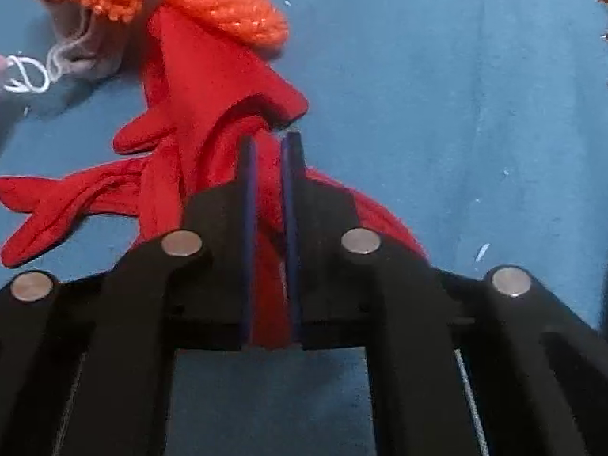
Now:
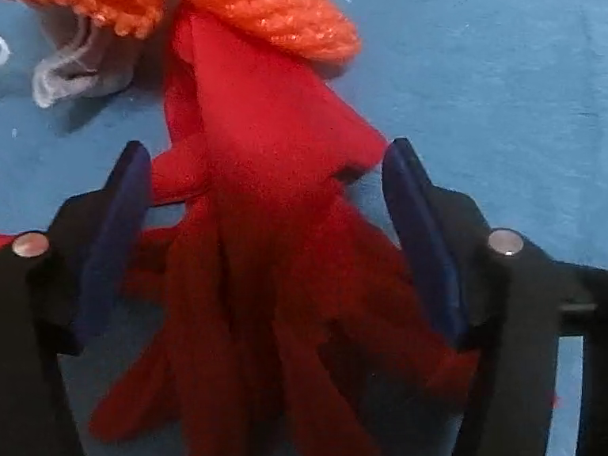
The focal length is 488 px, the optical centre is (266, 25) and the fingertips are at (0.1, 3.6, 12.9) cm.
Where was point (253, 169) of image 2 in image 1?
[203, 127]
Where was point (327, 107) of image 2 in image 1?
[258, 73]
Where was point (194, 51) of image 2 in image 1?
[162, 33]
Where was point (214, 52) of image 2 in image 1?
[177, 34]
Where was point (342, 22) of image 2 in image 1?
[275, 15]
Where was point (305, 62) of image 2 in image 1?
[247, 45]
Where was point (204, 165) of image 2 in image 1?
[169, 122]
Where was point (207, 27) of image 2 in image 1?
[171, 15]
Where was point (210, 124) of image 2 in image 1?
[173, 90]
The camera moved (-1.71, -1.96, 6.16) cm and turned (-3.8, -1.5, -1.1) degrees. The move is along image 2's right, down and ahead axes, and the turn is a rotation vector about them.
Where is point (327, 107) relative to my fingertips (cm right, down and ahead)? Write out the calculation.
In image 1: (258, 73)
Lens distortion: small
Without the rotation = (258, 73) rotated by (3.8, 1.5, 1.1) degrees = (270, 40)
Parallax in y = 40 - 107 = -67 px
Pixels from centre = 40 - 25 = 15 px
Depth = (focal length * move down - pixels from centre * move ahead) / parallax = (488 * (-1.96) - 15 * 6.16) / (-67) = (-956.48 - 92.4) / (-67) = -1048.88 / (-67) = 15.7 cm
Right of the camera = (x - centre x) * depth / focal length = (327 - 266) * 15.7 / 488 = 2.0 cm
Down from the camera = (y - centre y) * depth / focal length = (107 - 25) * 15.7 / 488 = 2.6 cm
From the fingertips = (right, down, depth) - fingertips = (2.0, 2.6, 15.7) - (0.1, 3.6, 12.9) = (1.9, -1.0, 2.8) cm
Is that point where the fingertips would close? no
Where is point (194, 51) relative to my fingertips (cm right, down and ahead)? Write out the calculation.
In image 1: (162, 33)
Lens distortion: small
Without the rotation = (162, 33) rotated by (3.8, 1.5, 1.1) degrees = (175, -1)
Parallax in y = -1 - 51 = -52 px
Pixels from centre = -1 - 25 = -26 px
Depth = (focal length * move down - pixels from centre * move ahead) / parallax = (488 * (-1.96) - (-26) * 6.16) / (-52) = (-956.48 - (-160.16)) / (-52) = -796.32 / (-52) = 15.3 cm
Right of the camera = (x - centre x) * depth / focal length = (194 - 266) * 15.3 / 488 = -2.3 cm
Down from the camera = (y - centre y) * depth / focal length = (51 - 25) * 15.3 / 488 = 0.8 cm
From the fingertips = (right, down, depth) - fingertips = (-2.3, 0.8, 15.3) - (0.1, 3.6, 12.9) = (-2.4, -2.8, 2.4) cm
Is that point where the fingertips would close? no
